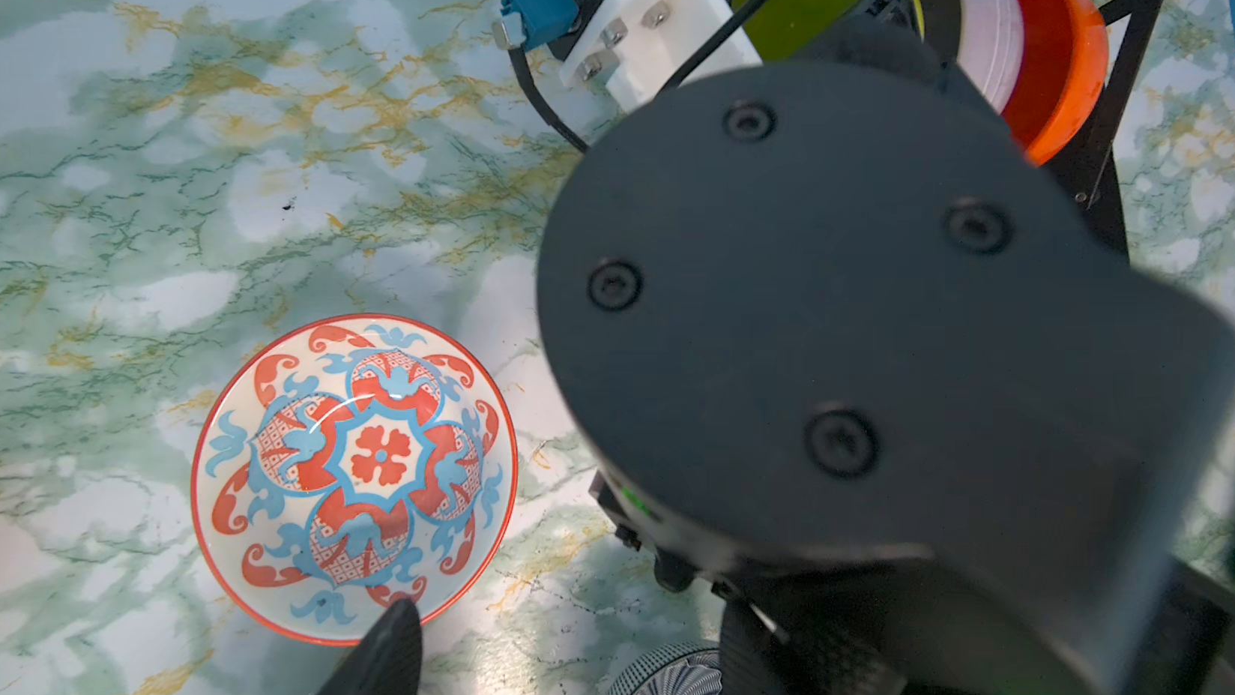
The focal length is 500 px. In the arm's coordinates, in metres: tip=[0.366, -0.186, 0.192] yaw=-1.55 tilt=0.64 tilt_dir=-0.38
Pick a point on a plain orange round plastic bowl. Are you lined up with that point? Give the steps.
Plain orange round plastic bowl: pixel (1064, 57)
Going straight down, the gripper lands at: (473, 493)
Error right in the picture ≈ 0.266 m
Error up in the picture ≈ 0.191 m
Picture right, in the arm's axes = (cos(yaw), sin(yaw)) = (cos(-1.55), sin(-1.55)) = (0.021, -1.000)
Picture up, in the arm's axes = (-sin(yaw), cos(yaw)) = (1.000, 0.021)
Move = error right · picture right + error up · picture up = 0.266 · (0.021, -1.000) + 0.191 · (1.000, 0.021) = (0.197, -0.262) m
Goal = tip + move = (0.366, -0.186) + (0.197, -0.262) = (0.563, -0.448) m
Length of the move = √(0.197² + (-0.262)²) = 0.328 m
Lined up (within 0.02 m)? 0.328 ≥ 0.02, so no
